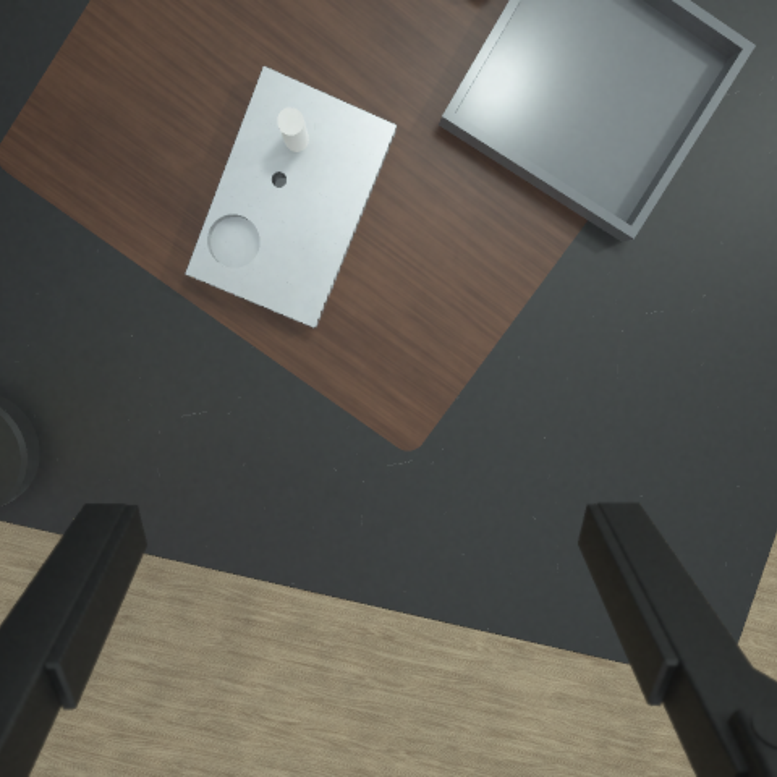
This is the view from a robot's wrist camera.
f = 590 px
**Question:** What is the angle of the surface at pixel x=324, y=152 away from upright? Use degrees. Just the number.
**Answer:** 90

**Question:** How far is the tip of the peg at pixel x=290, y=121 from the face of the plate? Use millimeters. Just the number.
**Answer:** 38

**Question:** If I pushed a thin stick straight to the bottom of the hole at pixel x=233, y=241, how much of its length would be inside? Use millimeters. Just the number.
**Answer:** 9

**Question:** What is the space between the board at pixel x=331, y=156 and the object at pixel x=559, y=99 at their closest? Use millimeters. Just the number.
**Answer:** 31

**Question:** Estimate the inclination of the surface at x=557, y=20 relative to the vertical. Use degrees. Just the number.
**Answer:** 90

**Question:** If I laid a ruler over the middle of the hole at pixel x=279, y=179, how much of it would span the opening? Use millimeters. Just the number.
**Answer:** 10

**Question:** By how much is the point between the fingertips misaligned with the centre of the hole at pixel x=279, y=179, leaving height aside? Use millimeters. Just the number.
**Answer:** 141

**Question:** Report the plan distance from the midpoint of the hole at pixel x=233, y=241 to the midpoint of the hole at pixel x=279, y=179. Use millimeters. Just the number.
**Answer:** 52

